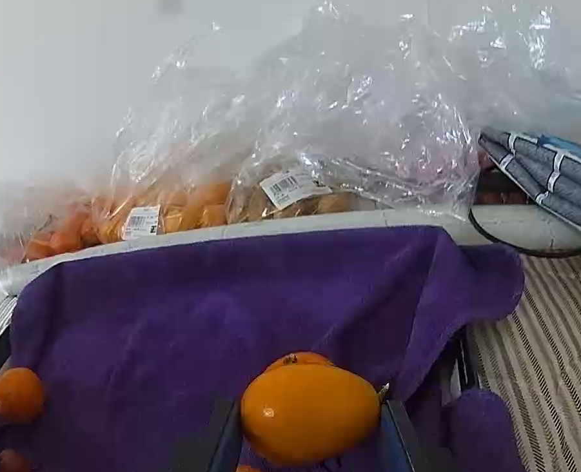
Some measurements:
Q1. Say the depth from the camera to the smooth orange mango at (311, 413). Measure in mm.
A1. It's 98 millimeters away.

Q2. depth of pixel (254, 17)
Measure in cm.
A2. 37.9 centimeters.

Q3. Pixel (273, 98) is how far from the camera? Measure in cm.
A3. Somewhere near 37.2 centimeters.

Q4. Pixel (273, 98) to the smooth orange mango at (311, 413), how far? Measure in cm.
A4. I get 33.0 centimeters.

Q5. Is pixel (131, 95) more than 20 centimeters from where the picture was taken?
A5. yep

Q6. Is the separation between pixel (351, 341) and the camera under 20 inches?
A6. yep

